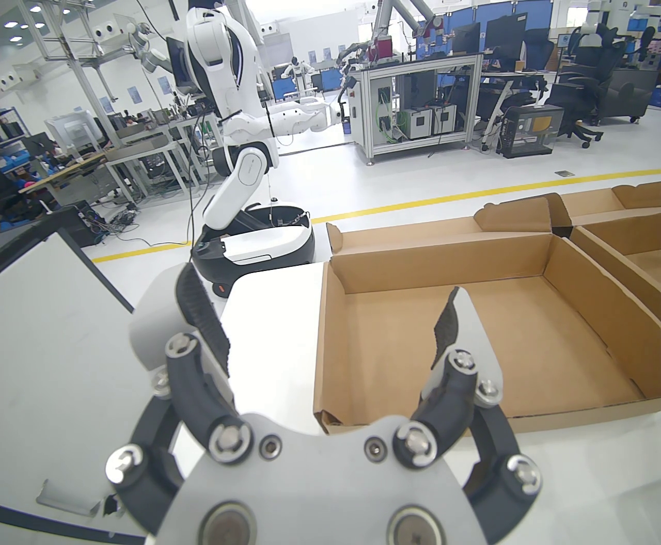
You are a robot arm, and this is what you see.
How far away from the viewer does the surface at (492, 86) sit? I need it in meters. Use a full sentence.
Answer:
From the viewpoint of this photo, the surface at (492, 86) is 2.595 meters away.
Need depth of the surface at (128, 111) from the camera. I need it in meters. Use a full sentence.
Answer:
The surface at (128, 111) sits 4.028 meters from the camera.
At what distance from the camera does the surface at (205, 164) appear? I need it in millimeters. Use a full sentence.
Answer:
The z-distance from the camera to the surface at (205, 164) is 3532 millimeters.
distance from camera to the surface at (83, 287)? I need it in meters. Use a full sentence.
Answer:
Looking through the camera, the surface at (83, 287) is about 0.415 meters away.
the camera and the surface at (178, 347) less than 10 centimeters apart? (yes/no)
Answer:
yes
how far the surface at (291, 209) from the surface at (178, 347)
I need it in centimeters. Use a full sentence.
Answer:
The estimated distance from the surface at (178, 347) to the surface at (291, 209) is 160.3 centimeters.
